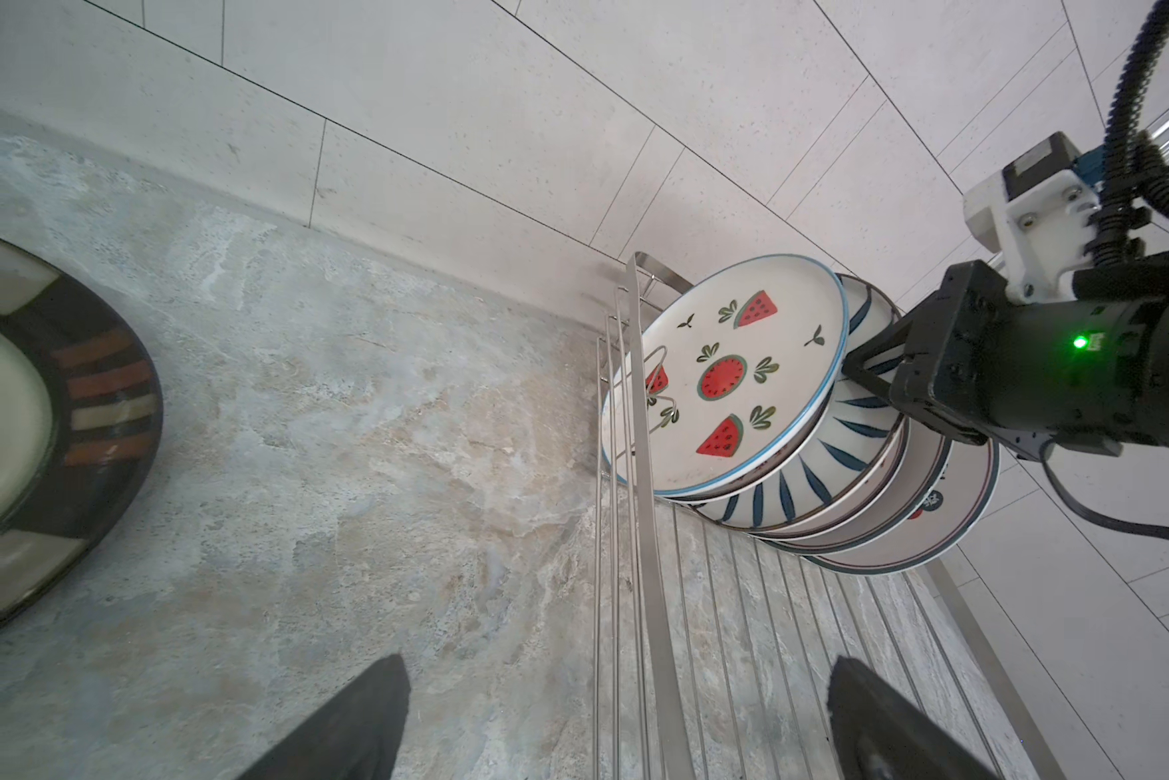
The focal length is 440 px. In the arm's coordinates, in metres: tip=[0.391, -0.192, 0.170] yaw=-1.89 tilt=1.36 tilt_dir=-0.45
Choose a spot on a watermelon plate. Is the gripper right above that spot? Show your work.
Watermelon plate: at (725, 373)
Spot straight below the gripper: below the image
Offset right in the image ≈ 0.115 m
Offset up in the image ≈ 0.231 m
Image right, in the arm's axes = (cos(yaw), sin(yaw)) = (cos(-1.89), sin(-1.89)) = (-0.314, -0.949)
Image up, in the arm's axes = (-sin(yaw), cos(yaw)) = (0.949, -0.314)
Move = offset right × image right + offset up × image up = 0.115 × (-0.314, -0.949) + 0.231 × (0.949, -0.314) = (0.183, -0.182) m
Goal = tip + move = (0.391, -0.192) + (0.183, -0.182) = (0.574, -0.374) m
Length of the move = √(0.183² + (-0.182)²) = 0.258 m
Lined up (within 0.02 m)? 0.258 ≥ 0.02, so no
